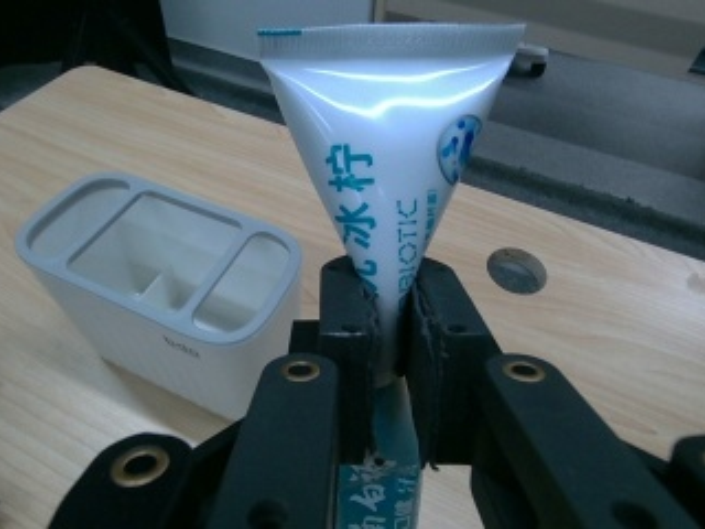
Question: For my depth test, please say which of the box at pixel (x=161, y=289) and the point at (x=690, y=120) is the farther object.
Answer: point at (x=690, y=120)

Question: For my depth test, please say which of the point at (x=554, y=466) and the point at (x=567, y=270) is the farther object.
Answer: point at (x=567, y=270)

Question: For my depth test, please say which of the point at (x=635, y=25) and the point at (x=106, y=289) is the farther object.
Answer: point at (x=635, y=25)

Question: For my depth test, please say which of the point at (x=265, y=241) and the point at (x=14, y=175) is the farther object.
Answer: point at (x=14, y=175)

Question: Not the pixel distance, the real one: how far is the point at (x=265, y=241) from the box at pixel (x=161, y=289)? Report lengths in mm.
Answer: 112

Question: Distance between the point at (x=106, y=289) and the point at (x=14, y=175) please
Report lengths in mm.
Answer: 306

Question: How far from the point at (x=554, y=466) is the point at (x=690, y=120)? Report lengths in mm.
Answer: 2004

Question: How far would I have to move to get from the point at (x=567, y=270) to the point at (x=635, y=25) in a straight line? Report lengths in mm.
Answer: 1032

